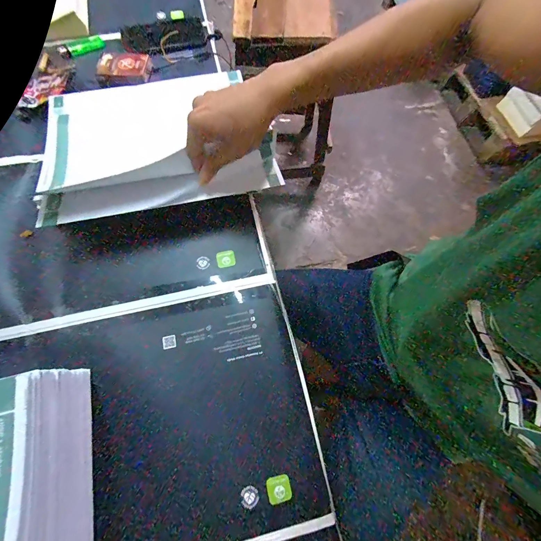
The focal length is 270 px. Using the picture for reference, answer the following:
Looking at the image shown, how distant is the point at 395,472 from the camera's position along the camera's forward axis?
0.32 metres

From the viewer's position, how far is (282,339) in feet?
1.18

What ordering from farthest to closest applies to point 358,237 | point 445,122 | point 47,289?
point 445,122 → point 358,237 → point 47,289

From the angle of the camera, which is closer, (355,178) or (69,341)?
(69,341)

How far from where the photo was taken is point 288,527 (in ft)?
0.96

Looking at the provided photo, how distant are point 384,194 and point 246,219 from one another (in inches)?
47.19

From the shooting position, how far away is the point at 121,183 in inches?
13.95

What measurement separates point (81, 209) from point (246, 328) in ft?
0.84

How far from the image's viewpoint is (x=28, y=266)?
1.288ft

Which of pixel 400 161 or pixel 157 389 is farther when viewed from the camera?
pixel 400 161

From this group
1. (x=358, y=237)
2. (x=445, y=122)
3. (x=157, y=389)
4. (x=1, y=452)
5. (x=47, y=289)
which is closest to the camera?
(x=1, y=452)

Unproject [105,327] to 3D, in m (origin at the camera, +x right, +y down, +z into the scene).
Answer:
(-0.215, 0.074, 0.357)

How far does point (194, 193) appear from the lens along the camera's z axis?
358 millimetres

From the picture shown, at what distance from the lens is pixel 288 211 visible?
1322mm

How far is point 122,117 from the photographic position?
458 millimetres

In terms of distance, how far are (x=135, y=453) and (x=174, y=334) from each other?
5.32 inches

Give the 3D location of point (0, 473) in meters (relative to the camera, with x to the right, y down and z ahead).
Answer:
(-0.195, 0.146, 0.197)

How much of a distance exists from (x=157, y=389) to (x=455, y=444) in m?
0.37

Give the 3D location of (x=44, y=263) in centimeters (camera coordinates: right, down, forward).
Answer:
(-32.0, -1.1, 38.9)

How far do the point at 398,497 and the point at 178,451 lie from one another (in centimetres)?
25.0

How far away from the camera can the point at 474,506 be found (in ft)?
0.93

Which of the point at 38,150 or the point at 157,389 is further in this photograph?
the point at 38,150

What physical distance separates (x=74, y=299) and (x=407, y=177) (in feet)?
4.93
